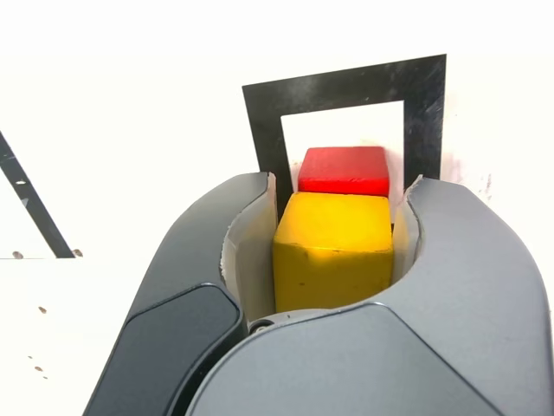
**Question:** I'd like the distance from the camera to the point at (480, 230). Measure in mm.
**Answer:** 79 mm.

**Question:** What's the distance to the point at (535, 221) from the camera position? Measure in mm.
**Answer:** 175 mm.

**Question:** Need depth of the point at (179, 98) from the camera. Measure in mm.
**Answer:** 184 mm.

